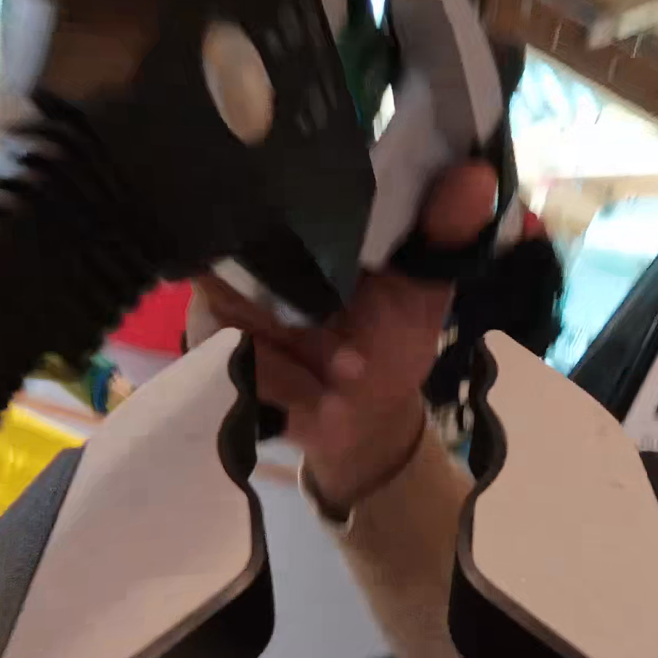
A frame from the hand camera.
Q: depth of the spot at pixel x=185, y=129
Measure in mm. Just the number.
A: 86
Q: distance camera the spot at pixel x=337, y=234
Measure in mm. Just the number.
A: 118
Q: How far is the spot at pixel x=58, y=505 from where the picture was taken? Measure in mm. Just the number.
A: 82
